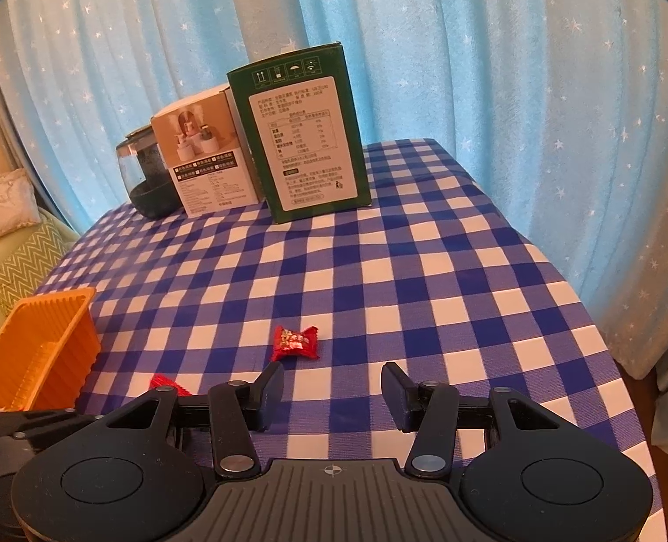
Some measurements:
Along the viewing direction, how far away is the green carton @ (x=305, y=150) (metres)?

0.357

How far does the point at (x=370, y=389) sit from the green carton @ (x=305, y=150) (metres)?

0.267

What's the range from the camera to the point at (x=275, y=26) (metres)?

0.469

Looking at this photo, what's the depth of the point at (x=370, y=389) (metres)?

0.218

